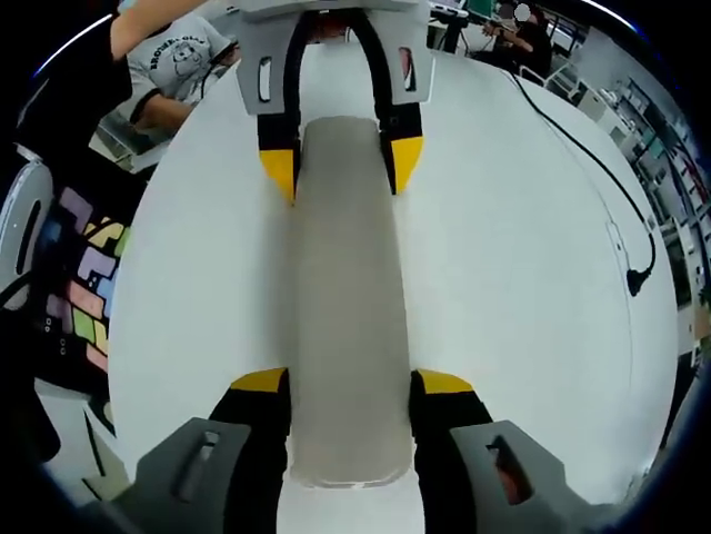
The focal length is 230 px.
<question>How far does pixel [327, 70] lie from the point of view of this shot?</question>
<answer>Maybe 10.0 inches.</answer>
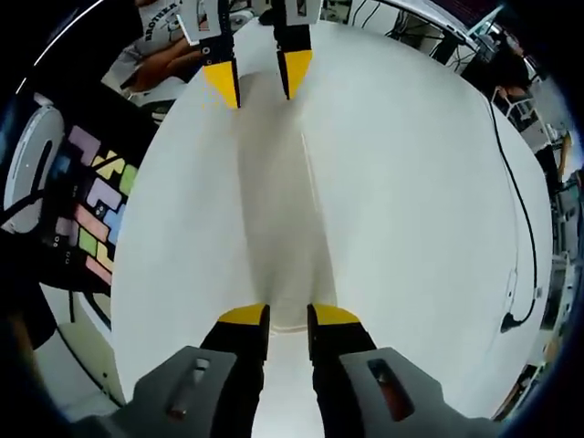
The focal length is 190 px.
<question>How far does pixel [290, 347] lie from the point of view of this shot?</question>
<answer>Maybe 5.6 inches.</answer>
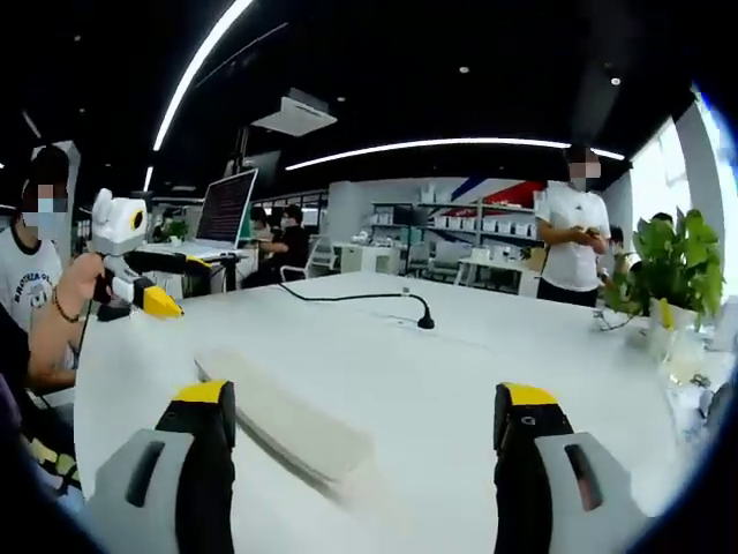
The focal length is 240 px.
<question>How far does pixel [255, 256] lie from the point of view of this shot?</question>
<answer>Maybe 78.4 inches.</answer>
